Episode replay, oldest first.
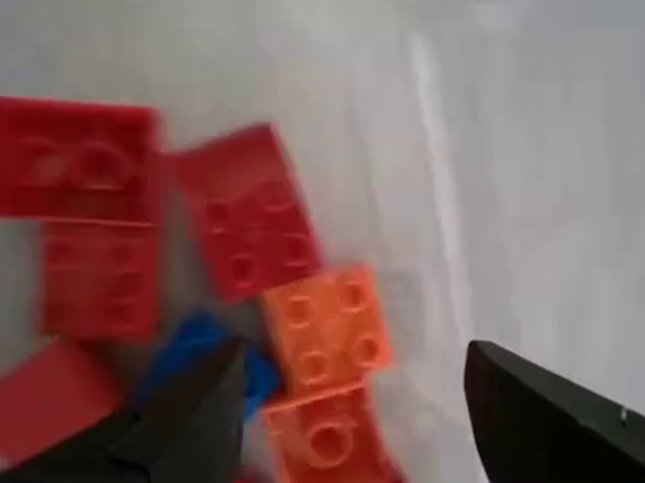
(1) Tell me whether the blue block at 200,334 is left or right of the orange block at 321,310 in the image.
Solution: Left.
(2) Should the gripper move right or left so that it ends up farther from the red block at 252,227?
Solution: Right.
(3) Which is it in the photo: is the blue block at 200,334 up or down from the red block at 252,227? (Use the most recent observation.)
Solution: Down.
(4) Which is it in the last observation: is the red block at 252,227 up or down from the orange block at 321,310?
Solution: Up.
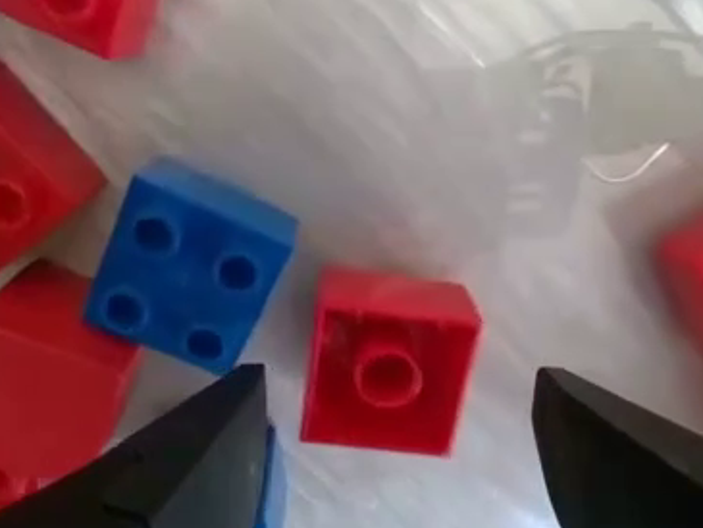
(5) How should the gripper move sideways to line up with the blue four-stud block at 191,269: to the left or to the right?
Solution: Left.
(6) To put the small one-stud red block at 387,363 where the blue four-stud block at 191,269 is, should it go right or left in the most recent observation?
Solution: Left.
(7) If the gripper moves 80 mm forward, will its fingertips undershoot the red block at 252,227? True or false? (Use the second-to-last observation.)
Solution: False.
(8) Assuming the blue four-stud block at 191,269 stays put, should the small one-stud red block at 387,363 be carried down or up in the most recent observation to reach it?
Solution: Up.
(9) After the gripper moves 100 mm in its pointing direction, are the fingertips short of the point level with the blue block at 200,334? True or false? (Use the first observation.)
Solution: False.
